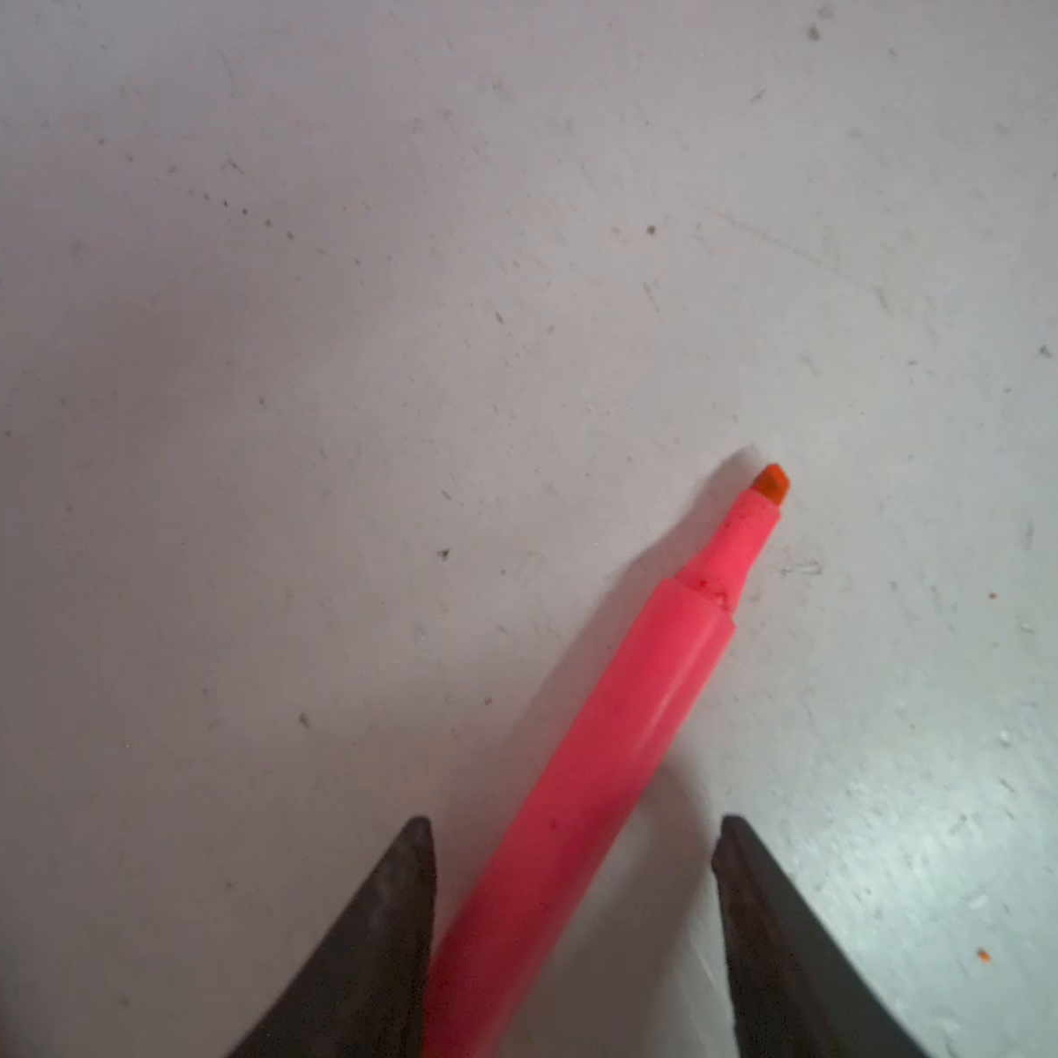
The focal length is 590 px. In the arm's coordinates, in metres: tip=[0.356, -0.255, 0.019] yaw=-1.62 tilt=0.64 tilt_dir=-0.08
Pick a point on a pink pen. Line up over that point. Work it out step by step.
Pink pen: at (603, 733)
Spot straight below the gripper: (571, 860)
Gap right in the image ≈ 0.005 m
Gap up in the image ≈ 0.018 m
Image right, in the arm's axes = (cos(yaw), sin(yaw)) = (cos(-1.62), sin(-1.62)) = (-0.049, -0.999)
Image up, in the arm's axes = (-sin(yaw), cos(yaw)) = (0.999, -0.049)
Move = gap right × image right + gap up × image up = 0.005 × (-0.049, -0.999) + 0.018 × (0.999, -0.049) = (0.018, -0.006) m
New position = tip + move = (0.356, -0.255) + (0.018, -0.006) = (0.374, -0.261) m
Distance to move = √(0.018² + (-0.006)²) = 0.019 m
Lined up already (within 0.02 m)? 0.019 < 0.02, so yes
